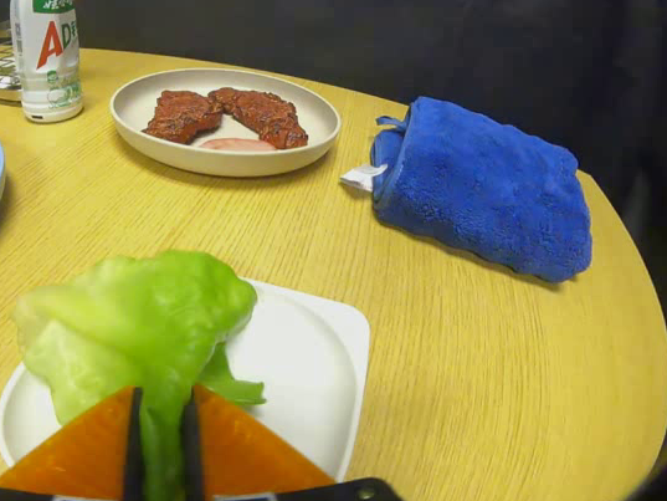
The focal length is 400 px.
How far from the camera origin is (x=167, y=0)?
20.31 inches

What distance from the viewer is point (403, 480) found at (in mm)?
180

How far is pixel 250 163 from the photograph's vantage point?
0.311m

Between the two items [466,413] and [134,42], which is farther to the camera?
[134,42]

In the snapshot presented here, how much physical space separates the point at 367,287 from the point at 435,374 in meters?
0.086

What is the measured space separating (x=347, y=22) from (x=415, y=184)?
428 millimetres

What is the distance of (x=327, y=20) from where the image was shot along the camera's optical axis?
0.555m

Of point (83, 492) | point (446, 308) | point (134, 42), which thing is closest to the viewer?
point (83, 492)

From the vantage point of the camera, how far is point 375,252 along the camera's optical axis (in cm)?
31.0

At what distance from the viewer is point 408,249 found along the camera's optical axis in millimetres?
326

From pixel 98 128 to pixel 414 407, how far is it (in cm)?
40.4

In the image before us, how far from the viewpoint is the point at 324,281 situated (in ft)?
0.897

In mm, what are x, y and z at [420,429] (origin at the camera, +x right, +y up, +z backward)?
(62, -115, -208)

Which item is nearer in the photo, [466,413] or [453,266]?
[466,413]

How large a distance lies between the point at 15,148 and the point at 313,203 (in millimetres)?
296

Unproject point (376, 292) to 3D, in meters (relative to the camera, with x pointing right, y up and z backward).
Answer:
(0.032, -0.033, -0.280)

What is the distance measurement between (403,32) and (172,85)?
1.317 ft

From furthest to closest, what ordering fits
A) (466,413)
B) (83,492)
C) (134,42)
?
1. (134,42)
2. (466,413)
3. (83,492)

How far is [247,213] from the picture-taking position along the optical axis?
0.303 m

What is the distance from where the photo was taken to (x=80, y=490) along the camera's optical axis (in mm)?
65

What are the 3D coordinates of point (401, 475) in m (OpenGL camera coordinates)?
(0.053, -0.135, -0.182)

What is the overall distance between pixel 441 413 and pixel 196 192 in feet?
0.863
